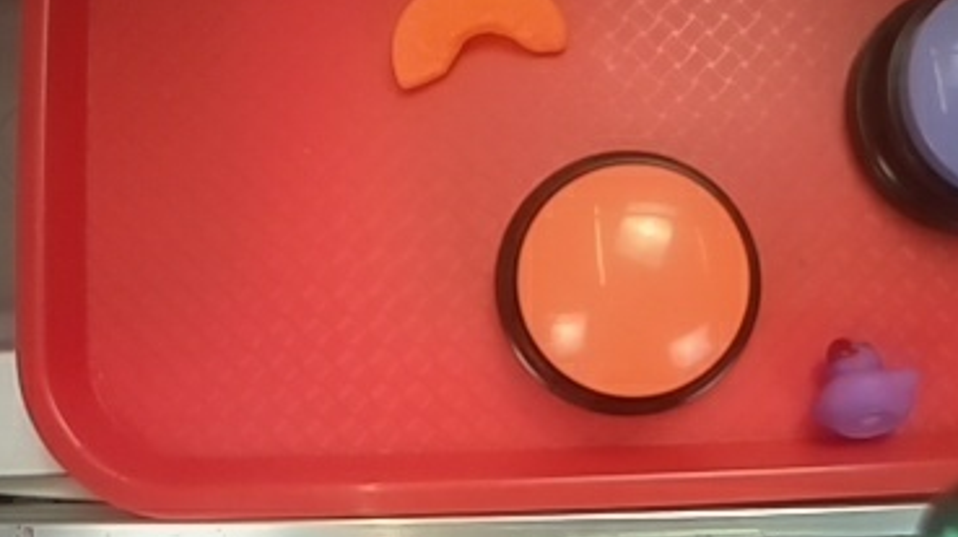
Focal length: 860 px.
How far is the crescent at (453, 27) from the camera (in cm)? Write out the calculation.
Physical size ≈ 5.5 cm
Endpoints: (394, 43), (552, 2)
Size in pixels = √((552 − 394)² + (43 − 2)²) = 163 px
Distance from the camera = focal length × physical size ÷ size in pixels = 860 × 5.5 ÷ 163 = 29.0 cm
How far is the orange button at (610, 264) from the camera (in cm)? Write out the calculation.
Physical size ≈ 8.3 cm
Endpoints: (536, 190), (721, 375)
Size in pixels = √((721 − 536)² + (375 − 190)²) = 262 px
Distance from the camera = focal length × physical size ÷ size in pixels = 860 × 8.3 ÷ 262 = 27.2 cm
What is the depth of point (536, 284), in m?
0.27
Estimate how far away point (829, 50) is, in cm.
30.1
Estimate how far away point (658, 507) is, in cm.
28.4
